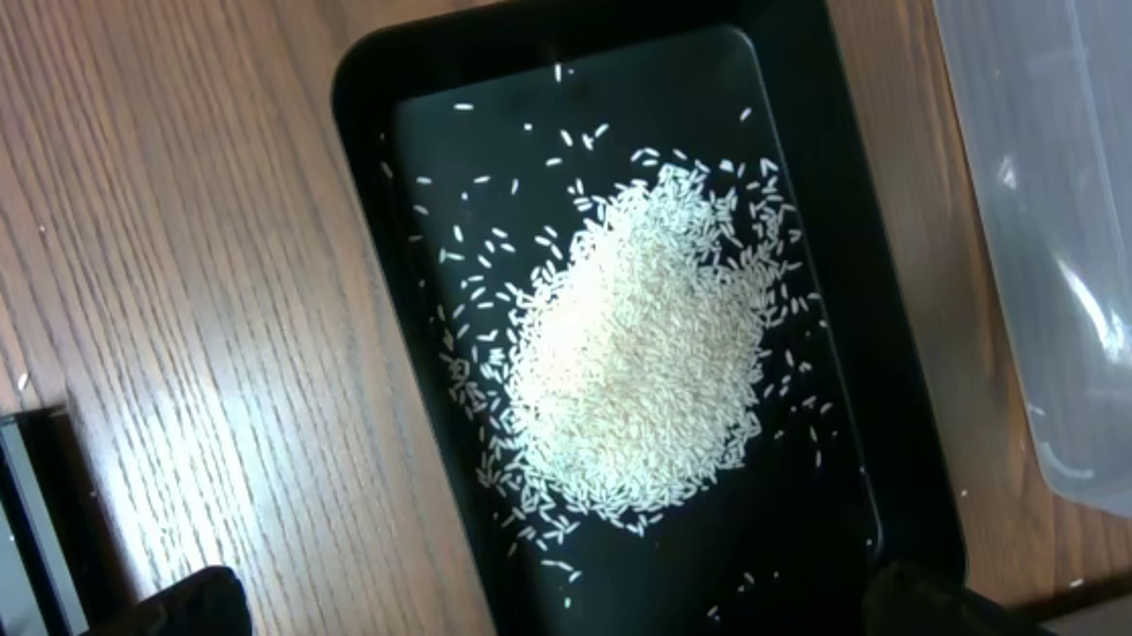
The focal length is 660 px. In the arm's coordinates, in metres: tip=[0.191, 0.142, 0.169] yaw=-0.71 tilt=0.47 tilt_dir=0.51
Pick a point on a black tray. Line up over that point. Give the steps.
Black tray: pixel (673, 61)
Going straight down, the gripper lands at: (477, 442)
Gap right in the picture: about 0.081 m
Gap up in the picture: about 0.159 m
Picture right, in the arm's axes = (cos(yaw), sin(yaw)) = (cos(-0.71), sin(-0.71)) = (0.758, -0.652)
Picture up, in the arm's axes = (-sin(yaw), cos(yaw)) = (0.652, 0.758)
Move = gap right * picture right + gap up * picture up = 0.081 * (0.758, -0.652) + 0.159 * (0.652, 0.758) = (0.165, 0.068) m
Goal = tip + move = (0.191, 0.142) + (0.165, 0.068) = (0.356, 0.210) m
Length of the move = sqrt(0.165^2 + 0.068^2) = 0.178 m
Already lined up (within 0.02 m)? 0.178 >= 0.02, so no
